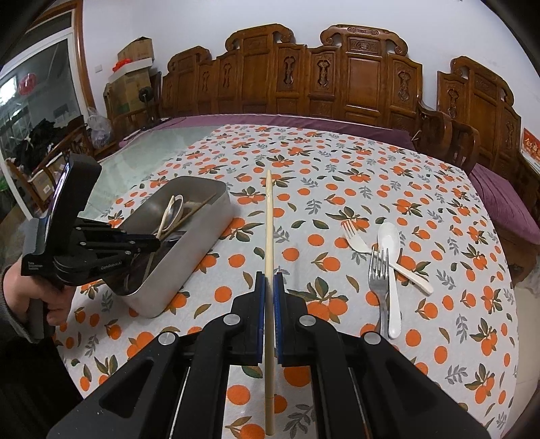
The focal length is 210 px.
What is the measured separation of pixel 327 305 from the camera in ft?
0.664

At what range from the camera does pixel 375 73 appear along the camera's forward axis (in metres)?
0.804

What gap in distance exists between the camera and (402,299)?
0.191 metres

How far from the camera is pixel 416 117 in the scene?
2.659 feet

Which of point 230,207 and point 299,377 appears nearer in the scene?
point 299,377

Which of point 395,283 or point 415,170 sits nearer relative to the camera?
point 395,283

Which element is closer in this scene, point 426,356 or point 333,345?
point 333,345

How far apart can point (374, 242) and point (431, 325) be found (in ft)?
0.447

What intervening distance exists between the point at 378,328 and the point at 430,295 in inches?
3.42

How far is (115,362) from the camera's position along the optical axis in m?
0.152

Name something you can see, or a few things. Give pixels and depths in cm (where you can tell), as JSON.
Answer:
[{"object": "orange-print tablecloth", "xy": [338, 189], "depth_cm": 34.7}, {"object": "white plastic spoon", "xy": [391, 256], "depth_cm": 22.8}, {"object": "white plastic fork", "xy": [357, 241], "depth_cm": 26.0}, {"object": "pale bamboo chopstick", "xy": [268, 229]}, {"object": "metal fork", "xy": [379, 270], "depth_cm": 22.2}]

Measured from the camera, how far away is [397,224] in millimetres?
275

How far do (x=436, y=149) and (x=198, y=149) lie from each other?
776 millimetres

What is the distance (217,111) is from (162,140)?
858 mm

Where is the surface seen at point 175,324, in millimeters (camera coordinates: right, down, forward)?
(-103, 105, 195)

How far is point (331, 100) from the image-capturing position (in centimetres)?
100.8

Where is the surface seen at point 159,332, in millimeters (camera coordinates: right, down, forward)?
(-122, 116, 187)

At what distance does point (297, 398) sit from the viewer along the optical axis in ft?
0.446
